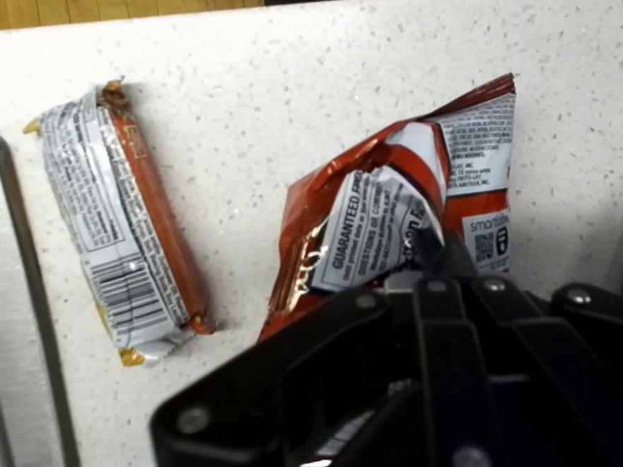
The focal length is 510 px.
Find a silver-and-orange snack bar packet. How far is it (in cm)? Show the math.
Position in the image: (121, 227)
Edges: (70, 101), (173, 350)
Size in pixels = √((173 - 70)² + (350 - 101)²) = 269 px
Actual size ≈ 11.6 cm
Depth = focal length × actual size / size in pixels = 510 × 11.6 / 269 = 22.0 cm
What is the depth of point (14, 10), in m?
1.038
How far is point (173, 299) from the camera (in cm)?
21.6
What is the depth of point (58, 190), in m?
0.210
